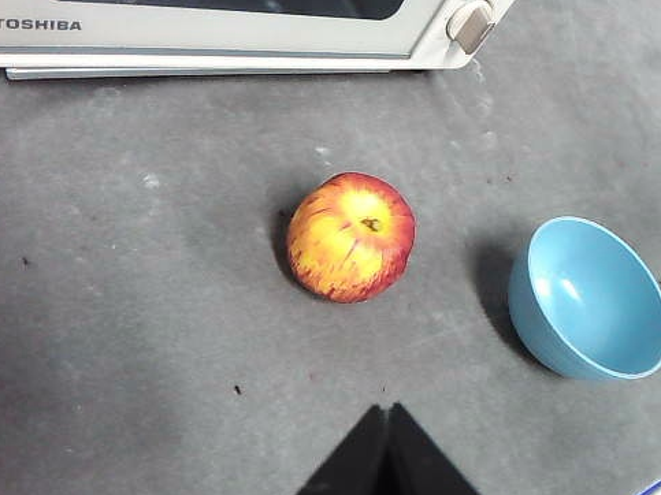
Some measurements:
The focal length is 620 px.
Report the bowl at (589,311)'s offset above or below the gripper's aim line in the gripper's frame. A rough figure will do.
13cm down
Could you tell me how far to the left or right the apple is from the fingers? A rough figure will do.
2cm to the left
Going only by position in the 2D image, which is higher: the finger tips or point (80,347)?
point (80,347)
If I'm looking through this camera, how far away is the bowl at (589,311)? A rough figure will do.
48cm
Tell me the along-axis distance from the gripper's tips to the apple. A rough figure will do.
23cm
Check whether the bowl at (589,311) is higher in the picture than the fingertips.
yes
